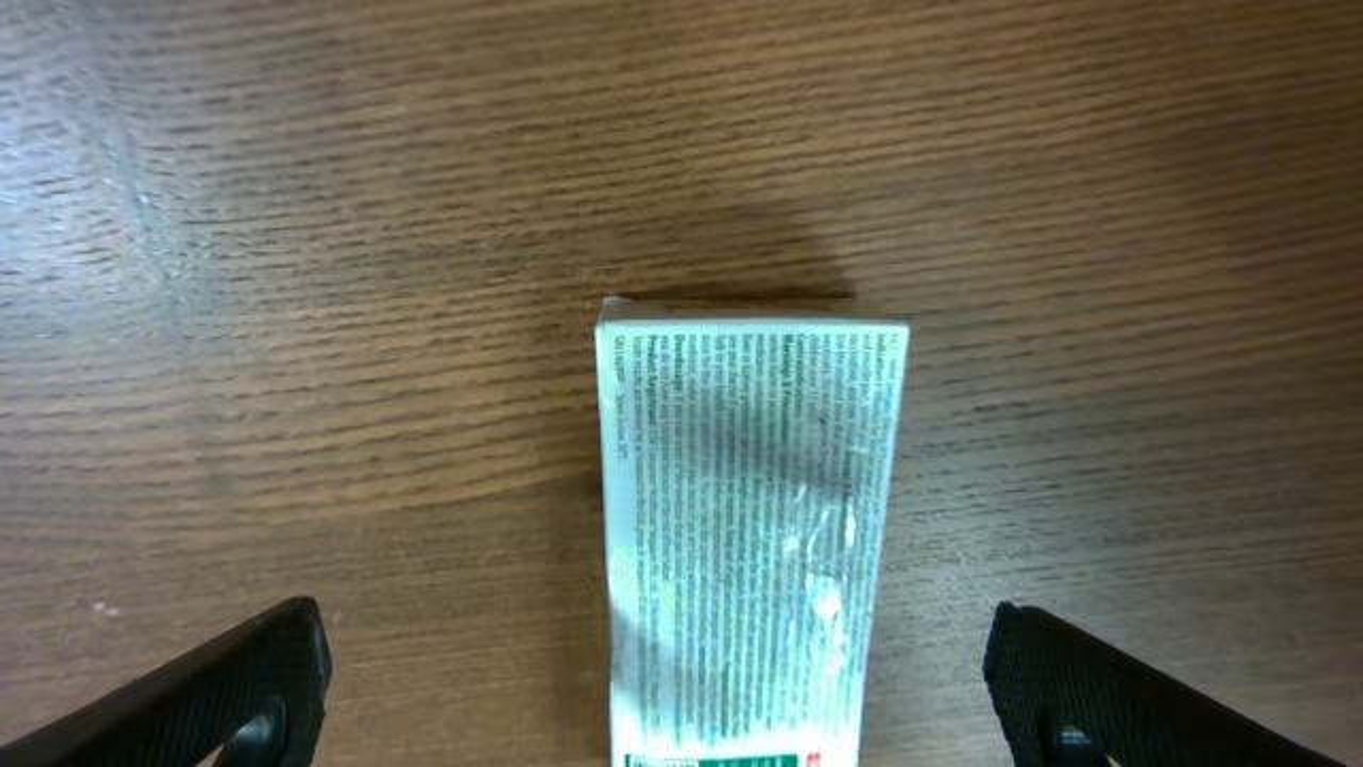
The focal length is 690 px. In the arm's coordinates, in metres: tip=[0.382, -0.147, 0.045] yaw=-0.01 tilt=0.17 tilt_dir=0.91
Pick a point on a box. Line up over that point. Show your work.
Box: at (744, 531)
Where the gripper would land: (659, 542)
Error right in the picture ≈ 0.014 m
Error up in the picture ≈ 0.001 m
Picture right, in the arm's axes = (cos(yaw), sin(yaw)) = (cos(-0.01), sin(-0.01)) = (1.000, -0.010)
Picture up, in the arm's axes = (-sin(yaw), cos(yaw)) = (0.010, 1.000)
Move = error right × picture right + error up × picture up = 0.014 × (1.000, -0.010) + 0.001 × (0.010, 1.000) = (0.014, 0.001) m
Target = tip + move = (0.382, -0.147) + (0.014, 0.001) = (0.396, -0.146) m
Length of the move = √(0.014² + 0.001²) = 0.014 m
Already lined up (within 0.02 m)? 0.014 < 0.02, so yes
